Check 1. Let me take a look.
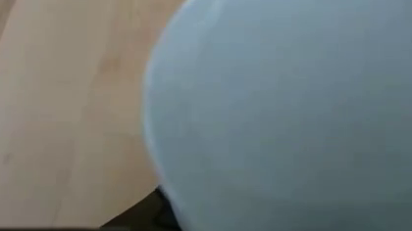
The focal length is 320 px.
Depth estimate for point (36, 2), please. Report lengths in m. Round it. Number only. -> 0.15
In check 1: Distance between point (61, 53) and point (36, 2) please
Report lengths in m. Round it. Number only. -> 0.03
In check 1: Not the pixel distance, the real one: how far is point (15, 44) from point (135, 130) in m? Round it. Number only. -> 0.07
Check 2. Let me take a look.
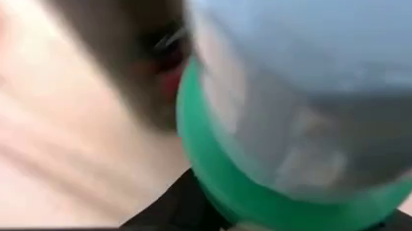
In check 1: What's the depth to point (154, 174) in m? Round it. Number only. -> 0.13
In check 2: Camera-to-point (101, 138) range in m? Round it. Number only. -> 0.12
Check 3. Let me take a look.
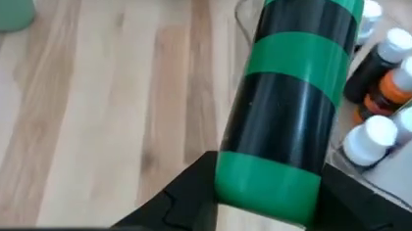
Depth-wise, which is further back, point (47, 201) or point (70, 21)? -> point (70, 21)
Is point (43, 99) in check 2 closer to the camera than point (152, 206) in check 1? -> no
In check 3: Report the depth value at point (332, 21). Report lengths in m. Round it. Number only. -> 0.09
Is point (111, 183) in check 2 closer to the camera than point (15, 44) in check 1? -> yes
